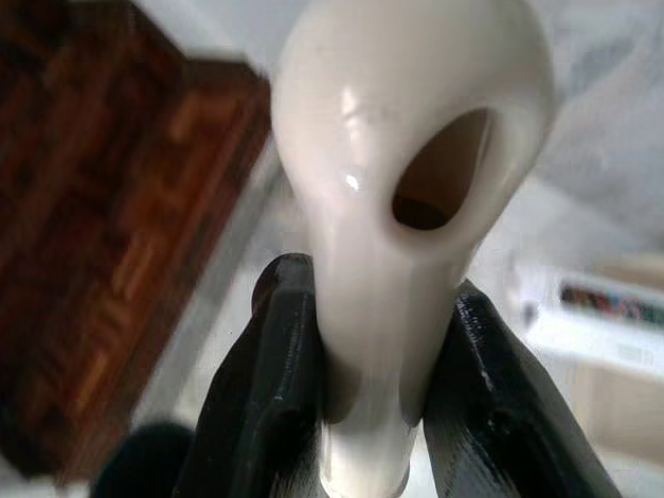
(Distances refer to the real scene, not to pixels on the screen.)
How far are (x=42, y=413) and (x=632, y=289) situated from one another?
106.2 centimetres

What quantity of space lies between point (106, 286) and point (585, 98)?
1.026 meters

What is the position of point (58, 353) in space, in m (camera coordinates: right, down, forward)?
(-0.571, 0.218, 0.906)

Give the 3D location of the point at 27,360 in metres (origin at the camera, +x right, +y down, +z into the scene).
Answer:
(-0.651, 0.238, 0.926)

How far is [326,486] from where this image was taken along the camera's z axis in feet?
0.322

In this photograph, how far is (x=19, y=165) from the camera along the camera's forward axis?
897 millimetres

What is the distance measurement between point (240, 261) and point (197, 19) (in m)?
0.489

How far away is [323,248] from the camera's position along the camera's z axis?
6.0cm

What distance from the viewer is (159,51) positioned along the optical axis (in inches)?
36.78

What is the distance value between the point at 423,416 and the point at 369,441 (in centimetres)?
1.2

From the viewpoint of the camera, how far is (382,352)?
6.4 centimetres

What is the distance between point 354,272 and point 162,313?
0.880 metres

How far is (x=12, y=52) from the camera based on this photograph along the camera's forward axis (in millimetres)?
914

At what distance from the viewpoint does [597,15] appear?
0.832 metres

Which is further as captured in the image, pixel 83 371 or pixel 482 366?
pixel 83 371

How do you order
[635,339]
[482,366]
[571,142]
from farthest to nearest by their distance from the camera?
[571,142]
[635,339]
[482,366]

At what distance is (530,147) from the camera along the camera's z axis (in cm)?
6.0

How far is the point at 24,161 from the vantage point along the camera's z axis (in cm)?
89.4

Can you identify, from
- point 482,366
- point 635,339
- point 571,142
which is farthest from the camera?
point 571,142

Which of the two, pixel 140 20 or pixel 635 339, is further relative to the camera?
pixel 140 20

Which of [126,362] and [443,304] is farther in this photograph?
[126,362]

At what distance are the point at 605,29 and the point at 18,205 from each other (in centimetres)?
119.4

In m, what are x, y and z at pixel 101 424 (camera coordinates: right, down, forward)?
(-0.446, 0.339, 0.837)
